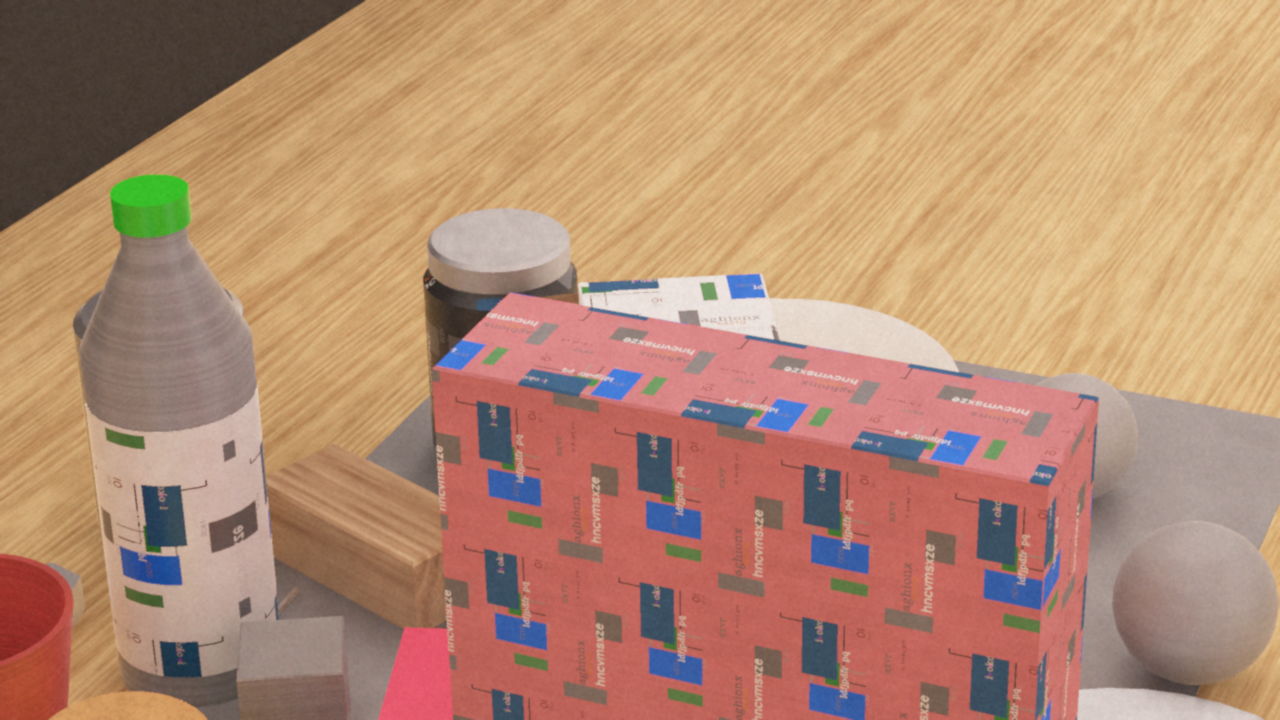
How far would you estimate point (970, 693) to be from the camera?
787 mm

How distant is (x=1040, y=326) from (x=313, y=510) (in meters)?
0.421

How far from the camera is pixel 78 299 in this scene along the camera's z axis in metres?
1.475

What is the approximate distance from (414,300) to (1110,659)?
467 millimetres

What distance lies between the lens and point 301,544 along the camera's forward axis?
1.219 meters

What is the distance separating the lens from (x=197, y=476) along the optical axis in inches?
42.96

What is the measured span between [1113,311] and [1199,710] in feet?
1.251

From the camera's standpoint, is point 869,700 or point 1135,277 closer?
point 869,700

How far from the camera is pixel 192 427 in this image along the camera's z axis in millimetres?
1081

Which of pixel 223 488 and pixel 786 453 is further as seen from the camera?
pixel 223 488

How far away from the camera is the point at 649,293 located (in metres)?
1.002

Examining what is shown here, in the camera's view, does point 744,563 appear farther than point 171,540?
No

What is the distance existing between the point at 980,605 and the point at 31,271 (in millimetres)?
855

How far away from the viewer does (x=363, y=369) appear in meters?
1.399

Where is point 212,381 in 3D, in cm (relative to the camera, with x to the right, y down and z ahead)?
(-16.6, 0.8, 107.7)

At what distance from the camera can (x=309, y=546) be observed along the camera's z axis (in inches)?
47.83

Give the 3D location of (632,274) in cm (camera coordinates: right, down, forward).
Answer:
(-0.4, -4.6, 148.9)
